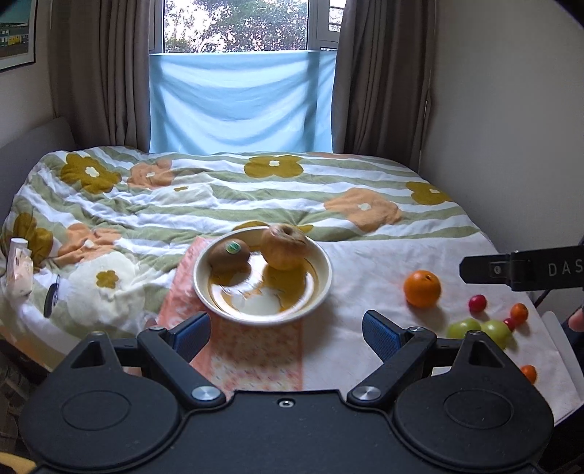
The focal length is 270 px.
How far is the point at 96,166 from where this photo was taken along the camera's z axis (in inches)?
40.38

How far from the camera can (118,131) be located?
1248mm

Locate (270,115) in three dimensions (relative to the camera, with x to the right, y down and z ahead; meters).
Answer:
(-0.099, -0.826, 1.481)

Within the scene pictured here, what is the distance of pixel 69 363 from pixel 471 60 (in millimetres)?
1538

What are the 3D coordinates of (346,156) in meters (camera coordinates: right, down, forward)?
(0.312, -0.502, 1.327)

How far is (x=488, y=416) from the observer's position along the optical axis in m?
0.042

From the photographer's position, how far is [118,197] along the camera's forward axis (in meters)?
0.956

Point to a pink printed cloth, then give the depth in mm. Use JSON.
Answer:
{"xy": [252, 357], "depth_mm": 308}

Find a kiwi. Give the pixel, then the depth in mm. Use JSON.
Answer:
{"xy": [229, 257], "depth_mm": 398}

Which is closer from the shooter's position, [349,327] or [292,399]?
[292,399]

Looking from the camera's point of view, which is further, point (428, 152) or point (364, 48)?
point (428, 152)

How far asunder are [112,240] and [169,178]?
44.0 cm

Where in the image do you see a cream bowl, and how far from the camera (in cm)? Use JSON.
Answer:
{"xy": [318, 288], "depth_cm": 38.5}

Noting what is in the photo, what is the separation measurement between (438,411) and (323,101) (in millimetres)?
1724

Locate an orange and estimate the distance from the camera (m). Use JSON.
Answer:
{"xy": [422, 288], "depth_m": 0.353}

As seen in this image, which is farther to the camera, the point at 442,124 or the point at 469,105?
the point at 442,124

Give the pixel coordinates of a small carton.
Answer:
(18, 270)

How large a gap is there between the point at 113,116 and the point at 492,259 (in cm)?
172.0

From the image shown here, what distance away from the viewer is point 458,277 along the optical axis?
0.426 m

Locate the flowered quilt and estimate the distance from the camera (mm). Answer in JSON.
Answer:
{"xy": [219, 197], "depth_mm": 989}

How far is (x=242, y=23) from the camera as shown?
113.0 centimetres

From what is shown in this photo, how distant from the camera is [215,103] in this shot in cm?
139.6

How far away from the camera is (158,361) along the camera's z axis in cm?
7.4
